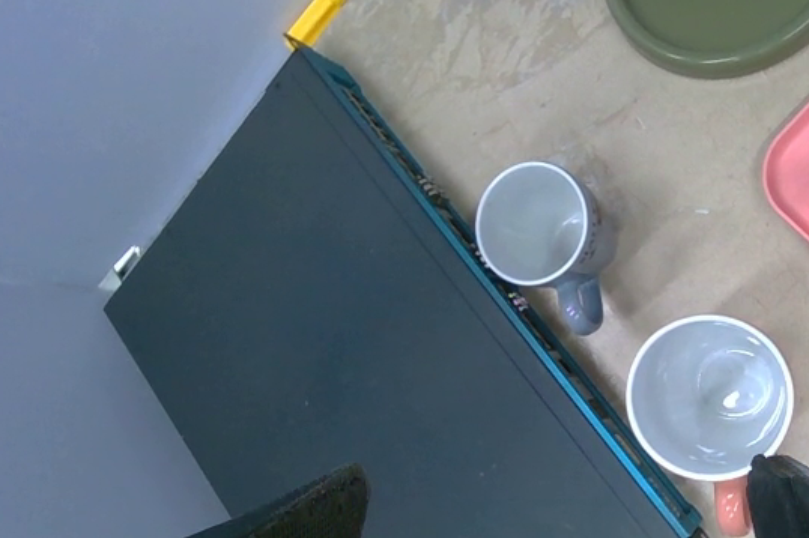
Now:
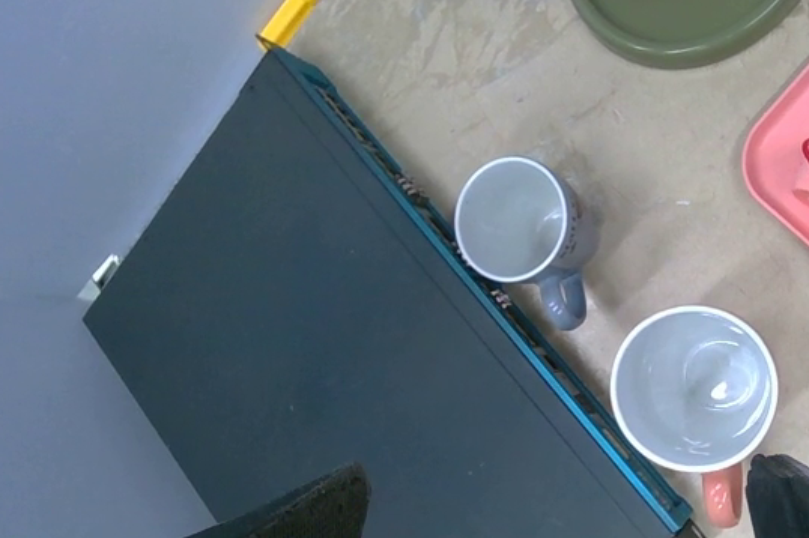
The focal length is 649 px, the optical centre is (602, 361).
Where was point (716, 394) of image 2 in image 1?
[729, 403]
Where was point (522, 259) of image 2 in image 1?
[541, 263]
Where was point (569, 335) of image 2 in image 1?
[584, 340]
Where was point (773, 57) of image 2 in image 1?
[797, 70]
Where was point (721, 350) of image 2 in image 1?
[735, 360]
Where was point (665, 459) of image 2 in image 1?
[678, 466]
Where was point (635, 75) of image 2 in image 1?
[658, 84]
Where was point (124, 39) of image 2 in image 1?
[155, 35]
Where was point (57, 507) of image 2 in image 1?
[73, 493]
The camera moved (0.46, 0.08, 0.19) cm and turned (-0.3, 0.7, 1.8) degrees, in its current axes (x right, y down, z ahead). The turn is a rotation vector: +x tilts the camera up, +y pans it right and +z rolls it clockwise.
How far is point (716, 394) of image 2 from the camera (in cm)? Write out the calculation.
Same point in image 1: (729, 403)
Lens distortion: small
Corrected for the turn = (729, 403) rotated by (0.3, -0.7, -1.8) degrees = (722, 396)
Disparity in x = 722 - 716 = 6 px, too small to triangulate
Depth ≈ 38.1 cm
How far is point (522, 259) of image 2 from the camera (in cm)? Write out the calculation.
Same point in image 1: (541, 263)
Lens distortion: small
Corrected for the turn = (541, 263) rotated by (0.3, -0.7, -1.8) degrees = (530, 261)
Disparity in x = 530 - 522 = 8 px, too small to triangulate
Depth ≈ 36.5 cm
